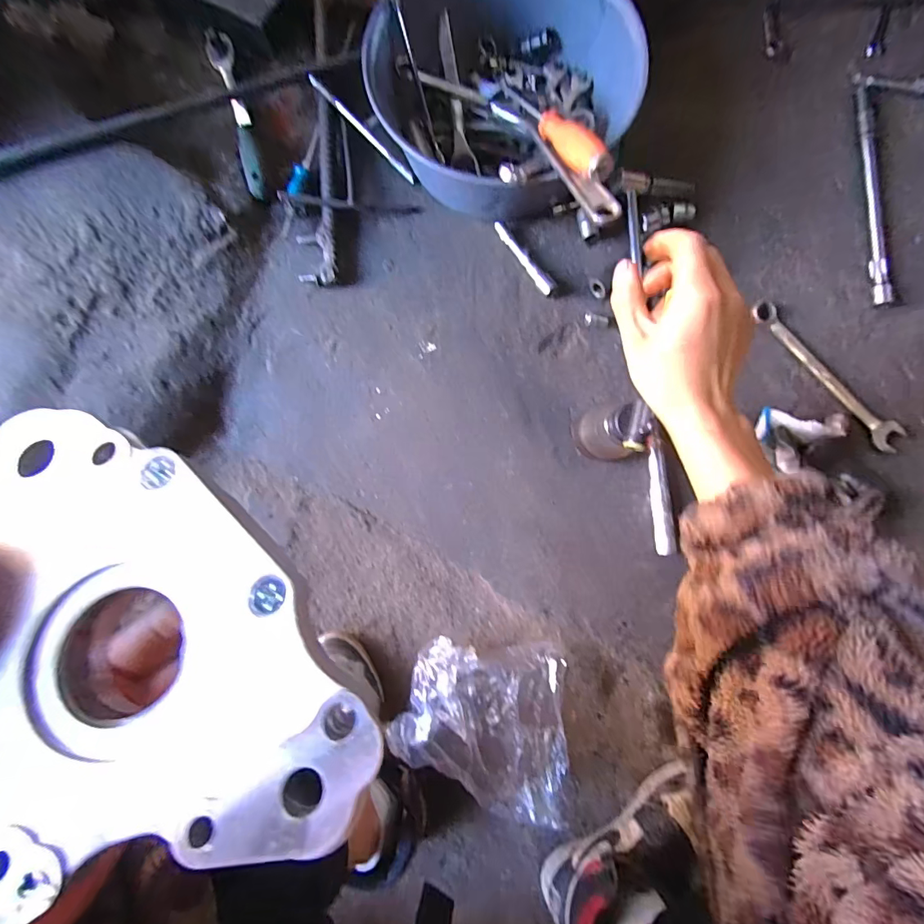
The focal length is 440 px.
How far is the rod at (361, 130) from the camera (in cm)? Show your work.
Opposite edges: (308, 73), (416, 181)
Physical size across the line of sight ≈ 20.7 cm
Size in pixels = √((416 - 308)² + (181 - 73)²) = 153 px
Distance = focal length × physical size / size in pixels = 440 × 20.7 / 153 = 59.5 cm
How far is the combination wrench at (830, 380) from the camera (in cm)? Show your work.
Opposite edges: (753, 306), (894, 447)
Physical size across the line of sight ≈ 26.2 cm
Size in pixels = √((894 - 753)² + (447 - 306)²) = 199 px
Distance = focal length × physical size / size in pixels = 440 × 26.2 / 199 = 57.9 cm
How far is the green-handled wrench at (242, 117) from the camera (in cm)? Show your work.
Opposite edges: (214, 30), (263, 202)
Physical size across the line of sight ≈ 24.4 cm
Size in pixels = √((263 - 214)² + (202 - 30)²) = 179 px
Distance = focal length × physical size / size in pixels = 440 × 24.4 / 179 = 60.0 cm
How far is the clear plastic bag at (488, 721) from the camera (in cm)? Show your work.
Opposite edges: (545, 642), (545, 828)
Physical size across the line of sight ≈ 23.4 cm
Size in pixels = 828 - 642 = 186 px
Distance = focal length × physical size / size in pixels = 440 × 23.4 / 186 = 55.4 cm
